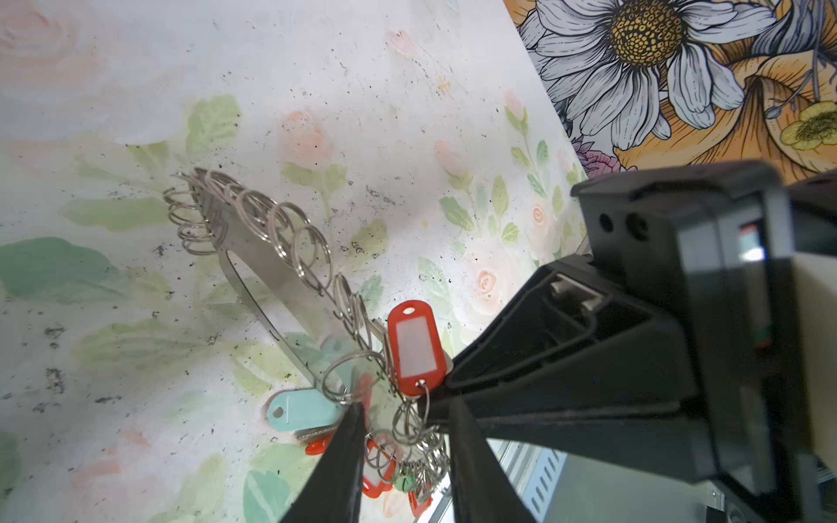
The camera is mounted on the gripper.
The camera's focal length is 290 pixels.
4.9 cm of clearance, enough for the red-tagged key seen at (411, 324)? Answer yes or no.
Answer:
yes
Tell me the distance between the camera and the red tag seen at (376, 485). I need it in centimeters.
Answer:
21.1 cm
